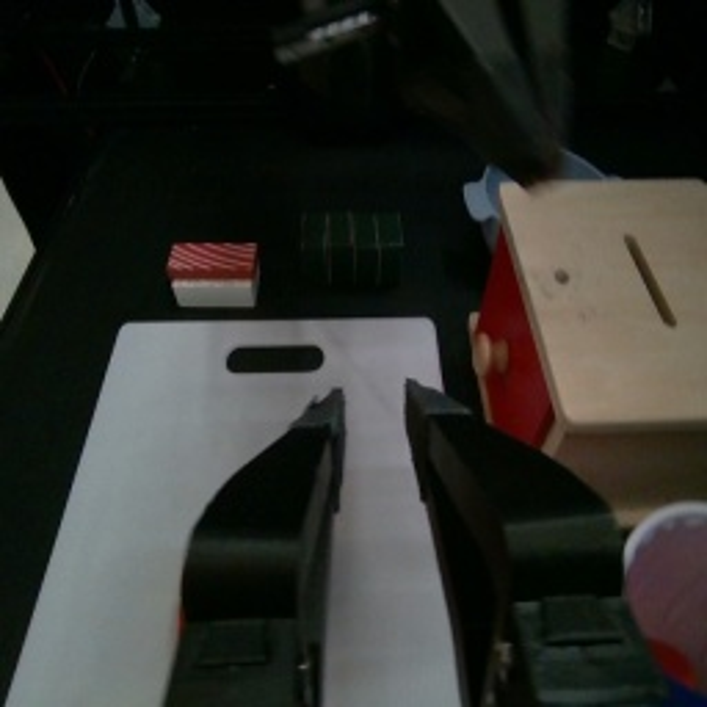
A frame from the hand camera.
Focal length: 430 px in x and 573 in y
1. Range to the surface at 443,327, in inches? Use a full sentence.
Measured from the camera, the surface at 443,327 is 15.2 in away.
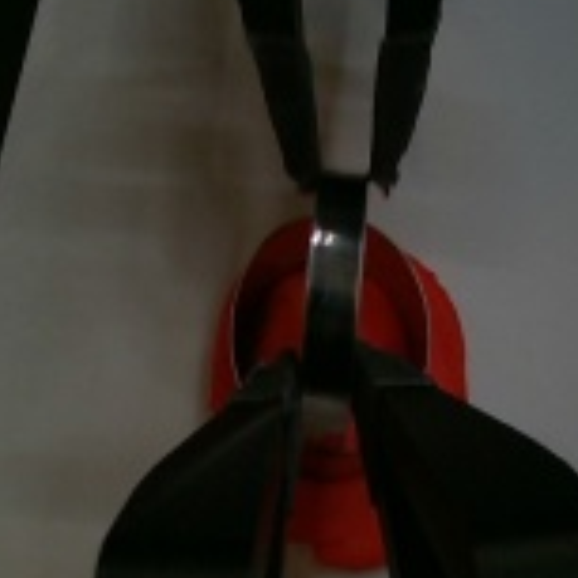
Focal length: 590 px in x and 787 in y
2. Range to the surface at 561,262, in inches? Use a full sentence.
Measured from the camera, the surface at 561,262 is 8.4 in away.
